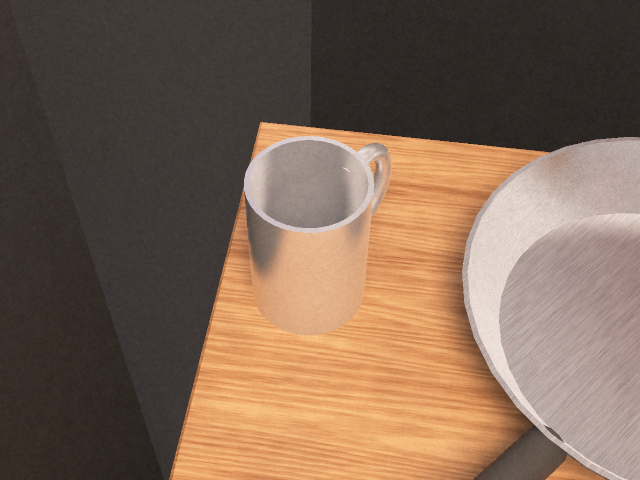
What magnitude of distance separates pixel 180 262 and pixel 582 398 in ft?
4.164

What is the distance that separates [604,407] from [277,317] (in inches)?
7.24

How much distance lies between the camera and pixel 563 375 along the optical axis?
1.532 ft

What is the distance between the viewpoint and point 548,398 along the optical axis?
1.503 feet

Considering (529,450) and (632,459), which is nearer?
(529,450)

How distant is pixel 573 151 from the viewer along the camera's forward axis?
0.519 metres

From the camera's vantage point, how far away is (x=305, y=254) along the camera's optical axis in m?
0.426

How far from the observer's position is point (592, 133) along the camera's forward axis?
3.302ft

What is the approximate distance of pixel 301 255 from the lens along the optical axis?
1.400ft

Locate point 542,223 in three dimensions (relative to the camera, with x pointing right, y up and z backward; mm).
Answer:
(137, 10, -525)

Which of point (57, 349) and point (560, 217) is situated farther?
point (57, 349)

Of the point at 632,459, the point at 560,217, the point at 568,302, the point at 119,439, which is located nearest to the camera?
the point at 632,459

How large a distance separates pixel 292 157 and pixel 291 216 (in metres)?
0.049

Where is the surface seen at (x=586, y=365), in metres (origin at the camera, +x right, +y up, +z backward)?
(0.148, -0.070, -0.471)

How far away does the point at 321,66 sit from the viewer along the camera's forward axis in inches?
38.67

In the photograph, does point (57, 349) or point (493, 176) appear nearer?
point (493, 176)

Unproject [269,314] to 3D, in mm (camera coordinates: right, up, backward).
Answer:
(-29, -42, -483)

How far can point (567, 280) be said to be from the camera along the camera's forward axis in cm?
50.7

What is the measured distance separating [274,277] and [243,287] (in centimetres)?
6.0

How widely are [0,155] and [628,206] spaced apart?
16.20 inches

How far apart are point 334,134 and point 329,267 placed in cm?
17.3

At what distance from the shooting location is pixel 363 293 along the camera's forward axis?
1.631ft

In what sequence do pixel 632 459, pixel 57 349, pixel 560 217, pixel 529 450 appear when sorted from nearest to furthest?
pixel 529 450 < pixel 632 459 < pixel 560 217 < pixel 57 349
